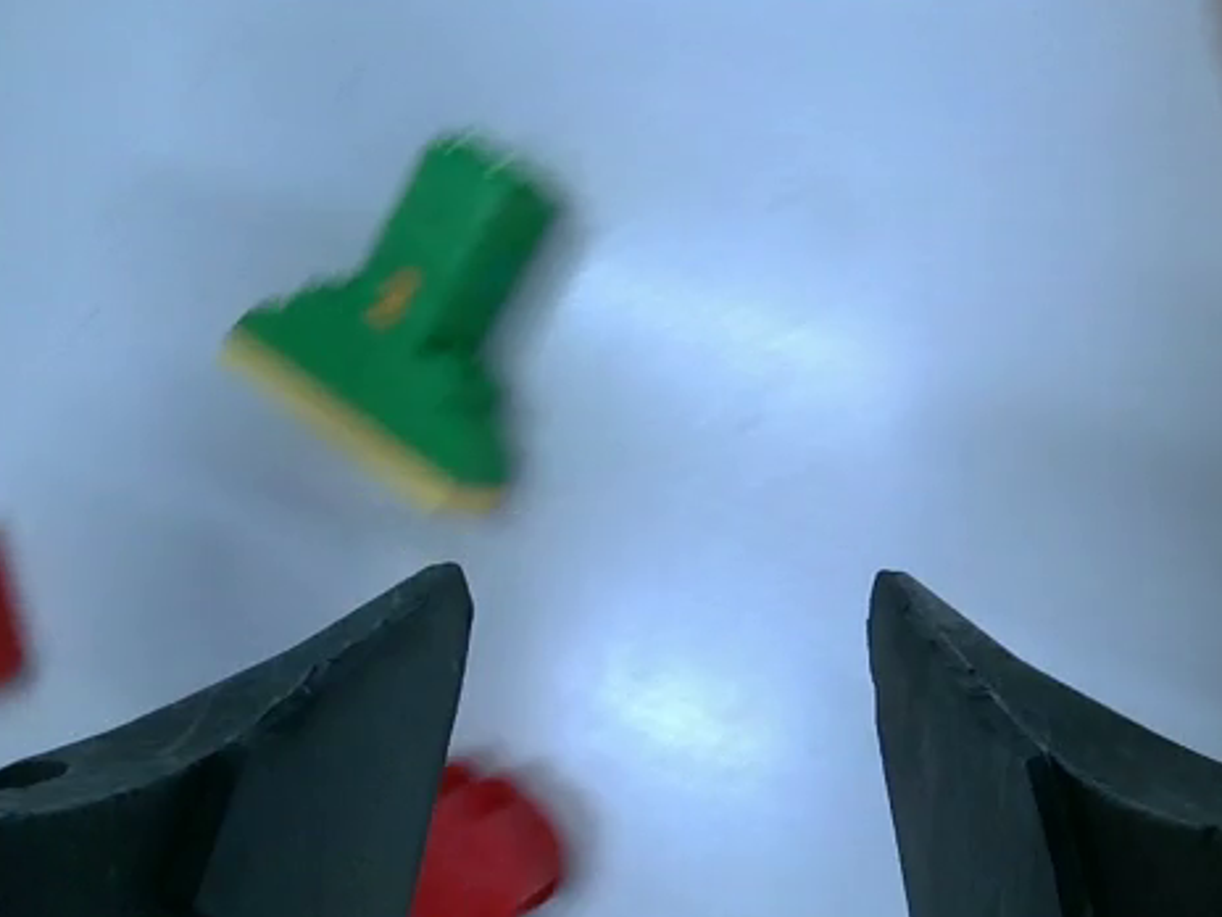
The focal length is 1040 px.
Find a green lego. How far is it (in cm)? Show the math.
Position in the image: (372, 351)
Endpoints: (342, 444), (539, 186)
Apparent size = √((539 − 342)² + (444 − 186)²) = 325 px
True size ≈ 9.7 cm
Distance from the camera = focal length × true size ÷ apparent size = 1040 × 9.7 ÷ 325 = 31.0 cm
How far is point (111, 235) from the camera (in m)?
0.380
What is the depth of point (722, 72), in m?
0.314
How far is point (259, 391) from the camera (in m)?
0.358
